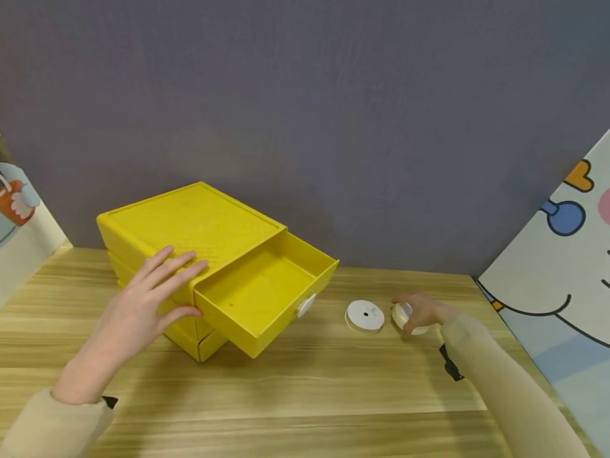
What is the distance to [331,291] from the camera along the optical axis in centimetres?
68.3

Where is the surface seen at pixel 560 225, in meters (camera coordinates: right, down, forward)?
(0.521, -0.008, 0.582)

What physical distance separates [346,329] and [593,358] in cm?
44.1

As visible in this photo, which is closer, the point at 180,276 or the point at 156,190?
the point at 180,276

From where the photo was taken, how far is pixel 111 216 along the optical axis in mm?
429

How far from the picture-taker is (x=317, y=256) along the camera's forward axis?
1.551 feet

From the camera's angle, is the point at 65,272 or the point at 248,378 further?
the point at 65,272

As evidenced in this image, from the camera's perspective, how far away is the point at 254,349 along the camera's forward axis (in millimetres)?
348

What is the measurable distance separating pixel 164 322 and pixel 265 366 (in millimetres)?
230

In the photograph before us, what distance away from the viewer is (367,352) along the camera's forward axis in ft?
1.830

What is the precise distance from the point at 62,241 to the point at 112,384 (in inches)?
14.94

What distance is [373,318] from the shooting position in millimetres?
608

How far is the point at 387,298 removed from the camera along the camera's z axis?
684mm

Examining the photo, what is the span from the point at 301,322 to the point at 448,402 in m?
0.296

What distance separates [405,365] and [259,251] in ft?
1.175

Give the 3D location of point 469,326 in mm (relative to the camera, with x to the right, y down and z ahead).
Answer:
(235, 155, 413)

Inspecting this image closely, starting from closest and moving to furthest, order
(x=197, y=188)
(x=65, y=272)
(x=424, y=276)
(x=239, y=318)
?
(x=239, y=318), (x=197, y=188), (x=65, y=272), (x=424, y=276)

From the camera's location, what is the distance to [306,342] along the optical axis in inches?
21.91

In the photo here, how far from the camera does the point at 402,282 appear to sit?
74.3cm

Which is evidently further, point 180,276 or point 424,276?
point 424,276

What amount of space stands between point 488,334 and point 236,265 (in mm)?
382

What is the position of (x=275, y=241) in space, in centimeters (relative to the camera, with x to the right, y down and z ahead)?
(-5.3, 2.6, 53.6)

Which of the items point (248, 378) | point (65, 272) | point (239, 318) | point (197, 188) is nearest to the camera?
point (239, 318)
